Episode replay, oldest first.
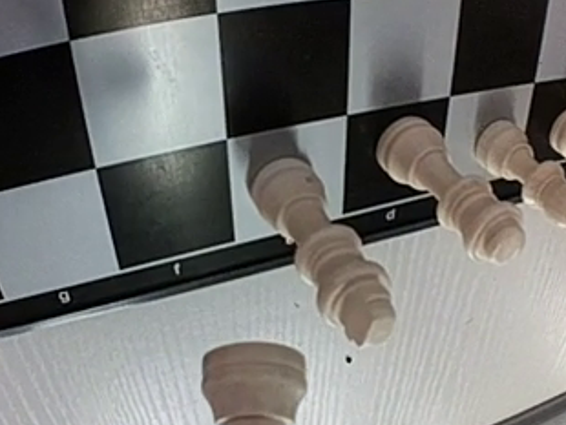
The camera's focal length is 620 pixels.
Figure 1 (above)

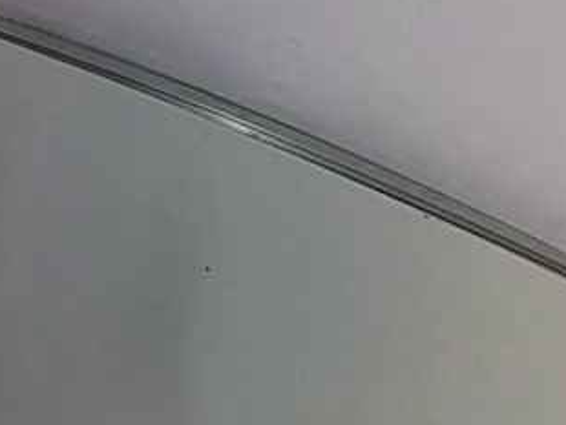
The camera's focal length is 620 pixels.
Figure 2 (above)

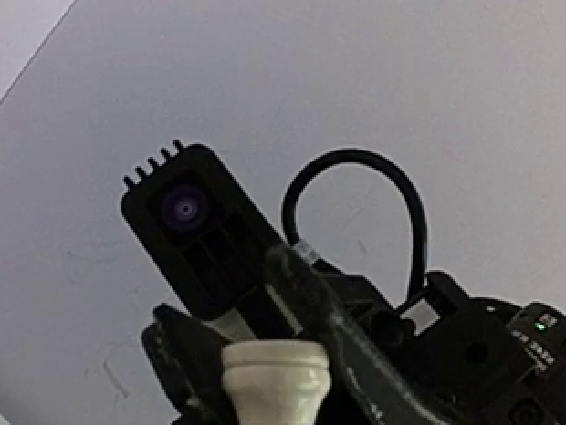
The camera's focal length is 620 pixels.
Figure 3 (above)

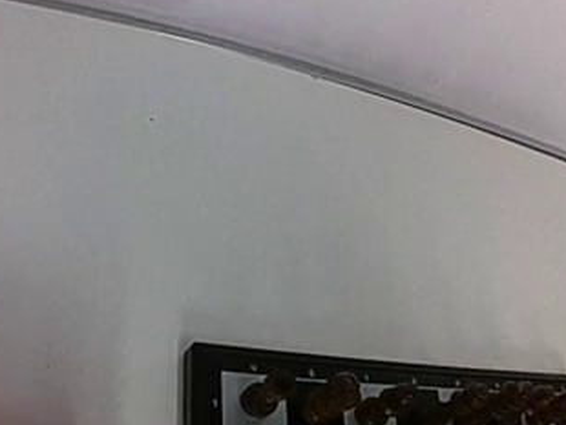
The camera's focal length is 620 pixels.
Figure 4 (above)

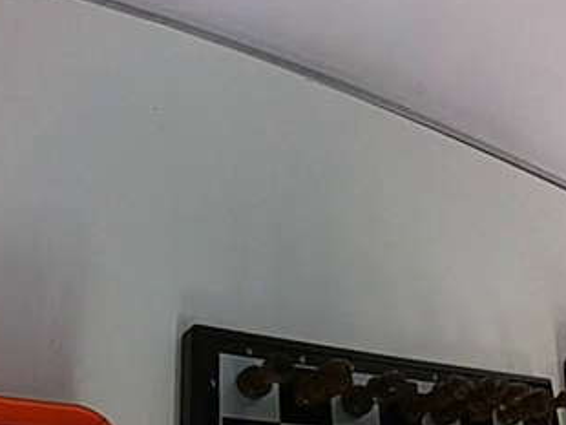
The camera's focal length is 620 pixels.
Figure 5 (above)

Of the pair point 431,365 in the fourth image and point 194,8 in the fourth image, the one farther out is point 194,8 in the fourth image.
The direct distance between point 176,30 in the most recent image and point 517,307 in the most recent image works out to 0.339m.
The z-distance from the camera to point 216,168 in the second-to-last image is 0.375m.
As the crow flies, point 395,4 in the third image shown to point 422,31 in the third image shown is 0.041m.
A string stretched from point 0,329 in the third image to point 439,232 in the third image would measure 0.484m.
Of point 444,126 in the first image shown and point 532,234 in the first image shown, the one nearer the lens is point 444,126 in the first image shown.
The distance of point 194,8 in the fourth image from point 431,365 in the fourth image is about 0.303m.
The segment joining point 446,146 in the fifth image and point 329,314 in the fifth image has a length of 0.236m.
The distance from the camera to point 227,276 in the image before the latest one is 0.337m.
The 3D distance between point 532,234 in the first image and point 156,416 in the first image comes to 0.166m.
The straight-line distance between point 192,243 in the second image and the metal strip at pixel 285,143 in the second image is 0.097m.
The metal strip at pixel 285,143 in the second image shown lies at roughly 0.359m from the camera.
